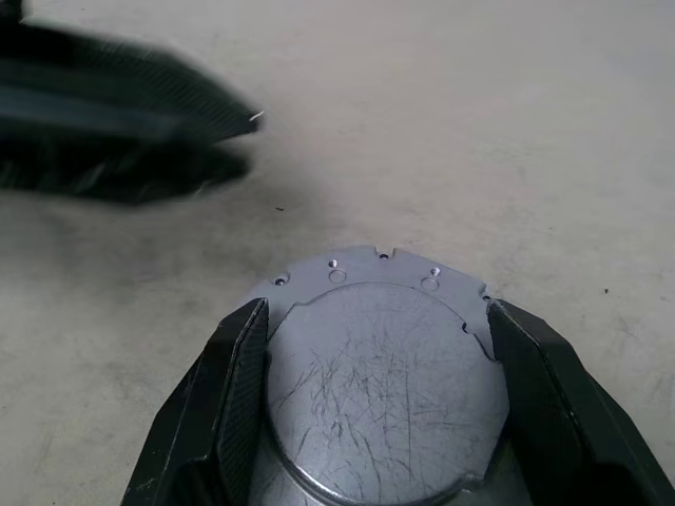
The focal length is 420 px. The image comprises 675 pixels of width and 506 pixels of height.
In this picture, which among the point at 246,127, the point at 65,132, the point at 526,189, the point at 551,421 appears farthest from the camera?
the point at 526,189

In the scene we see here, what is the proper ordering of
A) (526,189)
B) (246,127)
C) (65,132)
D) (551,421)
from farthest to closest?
(526,189) > (246,127) > (65,132) > (551,421)

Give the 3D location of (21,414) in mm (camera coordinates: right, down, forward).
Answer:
(-87, 46, 114)

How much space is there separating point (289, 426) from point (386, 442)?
2.0 cm

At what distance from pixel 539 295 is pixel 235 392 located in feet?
0.379

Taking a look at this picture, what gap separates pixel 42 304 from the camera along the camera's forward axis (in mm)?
135

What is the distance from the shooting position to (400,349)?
0.097 meters

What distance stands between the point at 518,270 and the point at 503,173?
5.5 cm

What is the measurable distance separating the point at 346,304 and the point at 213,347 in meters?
0.037

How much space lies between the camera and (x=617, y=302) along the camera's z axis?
0.469 feet

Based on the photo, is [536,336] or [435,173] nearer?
[536,336]

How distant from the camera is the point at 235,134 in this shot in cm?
11.2

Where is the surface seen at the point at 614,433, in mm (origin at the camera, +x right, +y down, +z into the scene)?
(43, 28, 63)

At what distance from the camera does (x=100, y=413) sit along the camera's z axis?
0.115m

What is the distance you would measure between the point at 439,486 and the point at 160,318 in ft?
0.309

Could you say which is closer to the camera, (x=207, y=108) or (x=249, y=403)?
(x=249, y=403)

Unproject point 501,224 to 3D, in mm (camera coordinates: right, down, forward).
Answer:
(68, -11, 167)

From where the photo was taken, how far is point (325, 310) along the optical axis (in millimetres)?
105

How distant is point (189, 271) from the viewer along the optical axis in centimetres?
14.0

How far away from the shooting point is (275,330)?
104 millimetres

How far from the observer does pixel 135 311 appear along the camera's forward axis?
0.132 m

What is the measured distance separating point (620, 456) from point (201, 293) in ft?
0.375

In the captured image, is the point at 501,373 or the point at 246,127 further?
the point at 246,127
